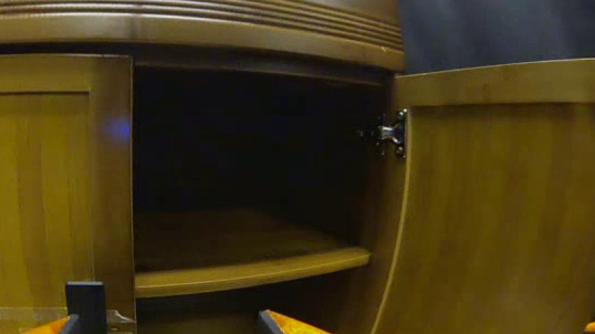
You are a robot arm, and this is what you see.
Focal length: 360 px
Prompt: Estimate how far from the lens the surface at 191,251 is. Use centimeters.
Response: Around 36.3 cm.

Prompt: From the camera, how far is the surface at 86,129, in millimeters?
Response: The surface at 86,129 sits about 218 mm away.

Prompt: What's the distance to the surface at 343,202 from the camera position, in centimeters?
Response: Around 43.0 cm.

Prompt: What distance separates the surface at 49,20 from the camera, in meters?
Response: Depth: 0.181 m.

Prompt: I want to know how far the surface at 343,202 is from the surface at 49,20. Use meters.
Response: Looks like 0.374 m.

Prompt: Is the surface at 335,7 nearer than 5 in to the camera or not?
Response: no

